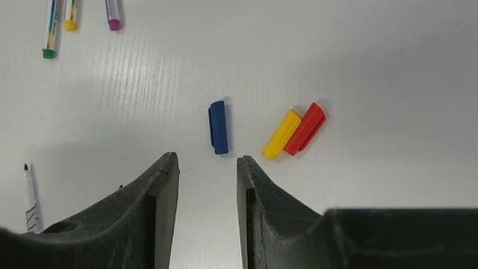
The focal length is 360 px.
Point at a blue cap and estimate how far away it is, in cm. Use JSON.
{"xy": [217, 127], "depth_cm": 28.4}
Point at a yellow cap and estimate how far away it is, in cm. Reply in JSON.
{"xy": [281, 134], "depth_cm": 27.1}
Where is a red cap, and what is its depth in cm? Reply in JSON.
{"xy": [305, 129], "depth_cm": 26.7}
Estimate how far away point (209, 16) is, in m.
0.308
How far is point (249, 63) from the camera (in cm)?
29.2
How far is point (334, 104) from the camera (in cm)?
27.0
